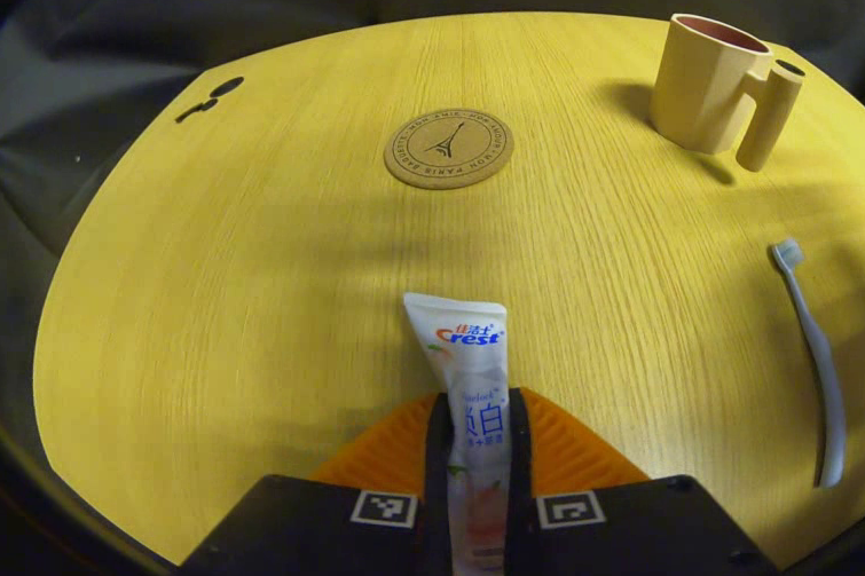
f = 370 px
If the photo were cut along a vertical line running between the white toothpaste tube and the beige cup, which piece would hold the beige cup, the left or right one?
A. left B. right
B
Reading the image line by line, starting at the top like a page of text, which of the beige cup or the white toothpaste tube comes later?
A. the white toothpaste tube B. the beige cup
A
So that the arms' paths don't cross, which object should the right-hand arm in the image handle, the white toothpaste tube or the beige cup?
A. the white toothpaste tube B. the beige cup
B
